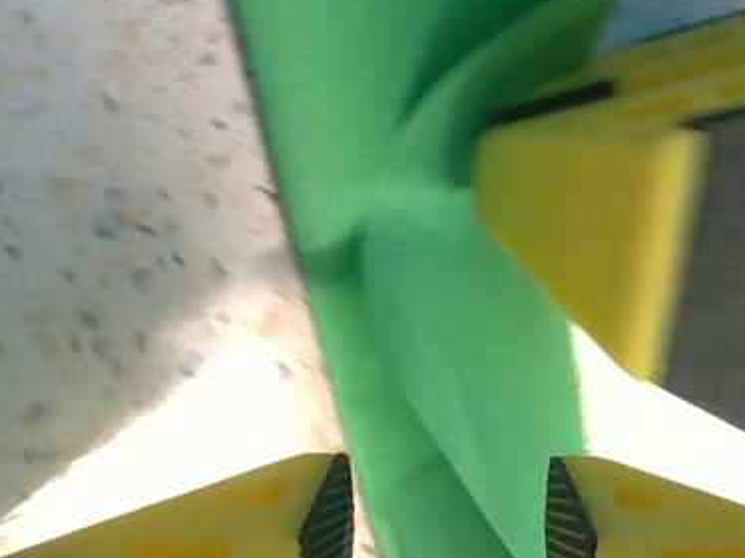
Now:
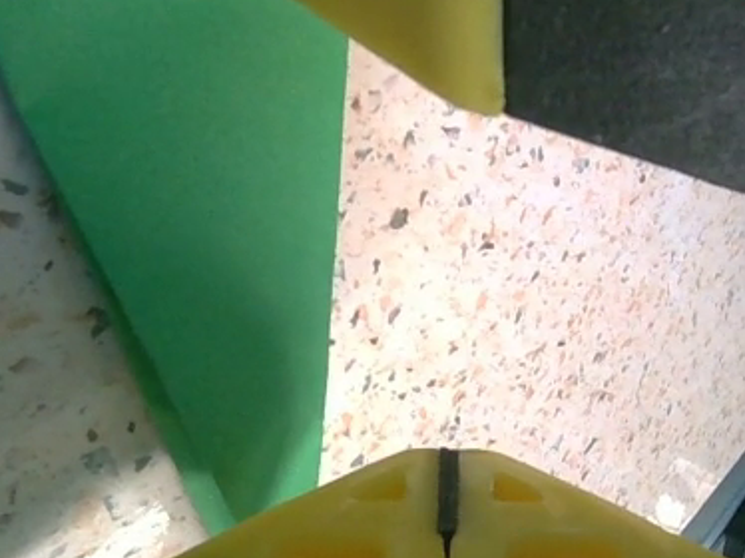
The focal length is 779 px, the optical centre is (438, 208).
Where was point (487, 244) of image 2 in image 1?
hidden
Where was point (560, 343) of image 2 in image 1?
out of view
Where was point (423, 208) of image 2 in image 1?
hidden
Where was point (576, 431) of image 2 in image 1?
out of view
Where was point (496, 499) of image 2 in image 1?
on the gripper
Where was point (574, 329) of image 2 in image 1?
out of view
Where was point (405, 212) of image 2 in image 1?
hidden
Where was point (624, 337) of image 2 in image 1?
out of view
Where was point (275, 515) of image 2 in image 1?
on the gripper
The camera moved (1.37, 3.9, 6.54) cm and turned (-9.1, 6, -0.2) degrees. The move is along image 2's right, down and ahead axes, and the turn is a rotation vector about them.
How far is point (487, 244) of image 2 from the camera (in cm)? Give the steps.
Same point in image 1: hidden, so can't triangulate
Depth ~ 13.6 cm
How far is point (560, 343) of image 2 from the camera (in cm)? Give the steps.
Same point in image 1: out of view, so can't triangulate
Depth ~ 16.9 cm
